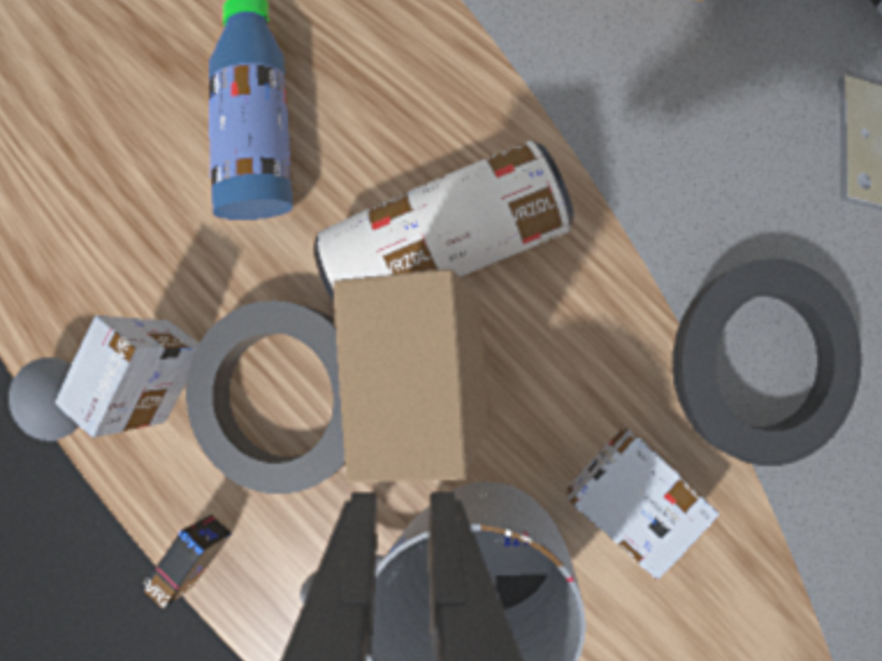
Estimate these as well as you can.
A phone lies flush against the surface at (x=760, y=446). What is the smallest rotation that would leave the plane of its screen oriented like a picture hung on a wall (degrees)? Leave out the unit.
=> 90
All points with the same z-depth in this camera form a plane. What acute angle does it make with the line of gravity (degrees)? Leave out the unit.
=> 83
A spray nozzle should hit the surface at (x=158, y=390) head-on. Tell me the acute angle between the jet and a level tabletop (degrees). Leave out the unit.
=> 0
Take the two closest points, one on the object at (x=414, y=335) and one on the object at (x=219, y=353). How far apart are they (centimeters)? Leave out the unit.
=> 2.4
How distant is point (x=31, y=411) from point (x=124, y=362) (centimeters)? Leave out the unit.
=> 10.4
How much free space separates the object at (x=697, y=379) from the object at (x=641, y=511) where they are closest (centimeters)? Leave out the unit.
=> 2.6
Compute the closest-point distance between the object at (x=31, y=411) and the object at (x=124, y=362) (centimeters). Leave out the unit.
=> 2.3
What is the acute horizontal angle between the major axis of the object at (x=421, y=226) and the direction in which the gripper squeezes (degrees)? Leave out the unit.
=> 22
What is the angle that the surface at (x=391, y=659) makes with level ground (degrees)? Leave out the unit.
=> 90
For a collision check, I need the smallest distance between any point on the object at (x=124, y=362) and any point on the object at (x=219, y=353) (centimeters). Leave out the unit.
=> 0.6
